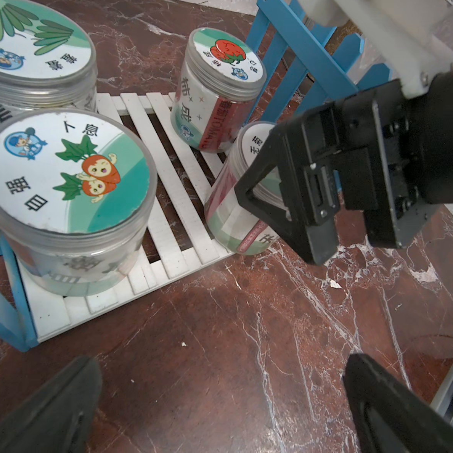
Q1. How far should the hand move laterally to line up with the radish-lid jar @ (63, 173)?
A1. 8.1 centimeters left, approximately.

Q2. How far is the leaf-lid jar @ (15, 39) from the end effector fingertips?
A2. About 21.5 centimeters from the leaf-lid jar @ (15, 39).

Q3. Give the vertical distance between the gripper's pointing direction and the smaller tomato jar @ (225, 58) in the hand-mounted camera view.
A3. Just 10.9 centimeters up.

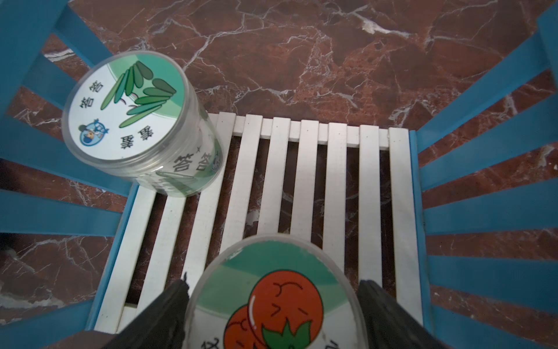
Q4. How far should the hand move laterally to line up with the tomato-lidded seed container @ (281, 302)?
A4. 0.3 centimeters right, approximately.

